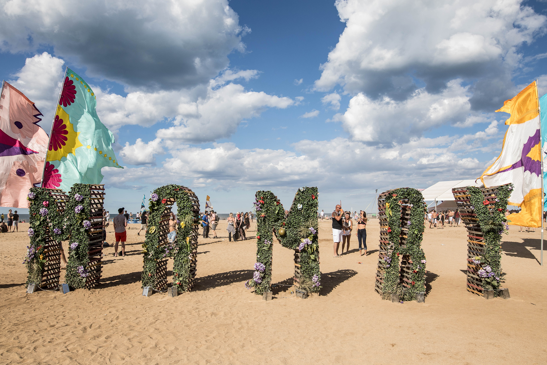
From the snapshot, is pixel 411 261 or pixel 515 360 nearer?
pixel 515 360

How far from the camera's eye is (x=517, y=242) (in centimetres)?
1617

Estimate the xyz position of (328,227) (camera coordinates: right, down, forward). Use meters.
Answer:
(6.50, 5.29, 32.38)

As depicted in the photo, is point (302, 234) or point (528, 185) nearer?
point (302, 234)

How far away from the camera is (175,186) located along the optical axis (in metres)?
7.92

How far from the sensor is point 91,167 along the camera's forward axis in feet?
33.8

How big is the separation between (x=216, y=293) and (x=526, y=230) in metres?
25.3

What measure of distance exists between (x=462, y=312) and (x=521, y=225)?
7808 mm

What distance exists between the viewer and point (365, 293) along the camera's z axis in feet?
25.9

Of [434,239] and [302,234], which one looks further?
[434,239]

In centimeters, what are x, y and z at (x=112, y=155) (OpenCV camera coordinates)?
(-663, -111, 1135)

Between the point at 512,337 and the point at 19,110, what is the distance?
1427cm

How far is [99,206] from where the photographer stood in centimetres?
832

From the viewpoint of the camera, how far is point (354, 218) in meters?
44.2

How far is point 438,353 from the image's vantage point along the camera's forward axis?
15.3 feet

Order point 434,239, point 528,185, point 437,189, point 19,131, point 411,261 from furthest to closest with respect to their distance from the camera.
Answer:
1. point 437,189
2. point 434,239
3. point 528,185
4. point 19,131
5. point 411,261

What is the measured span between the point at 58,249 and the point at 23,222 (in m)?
38.2

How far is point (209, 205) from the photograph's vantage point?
29.1m

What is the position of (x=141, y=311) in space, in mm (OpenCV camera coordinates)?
(-3151, 3081, 6594)

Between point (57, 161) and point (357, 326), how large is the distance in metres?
10.4

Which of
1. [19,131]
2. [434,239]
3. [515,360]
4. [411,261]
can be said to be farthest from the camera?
[434,239]

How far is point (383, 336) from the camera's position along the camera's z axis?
5387mm

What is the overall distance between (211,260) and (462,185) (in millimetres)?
36015
